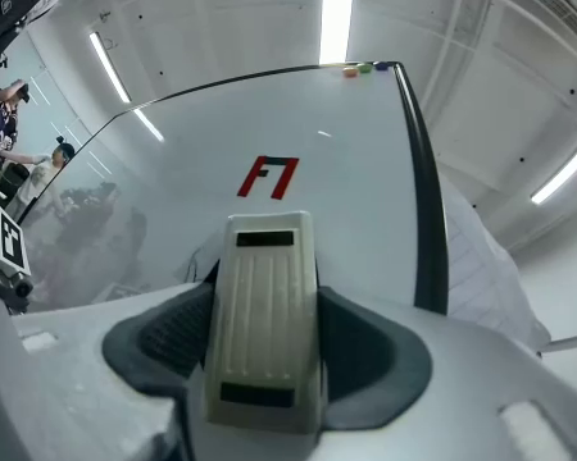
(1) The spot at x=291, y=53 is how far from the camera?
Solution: 1.397 m.
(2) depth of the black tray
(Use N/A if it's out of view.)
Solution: N/A
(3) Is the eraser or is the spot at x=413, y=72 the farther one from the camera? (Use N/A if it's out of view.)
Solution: The spot at x=413, y=72.
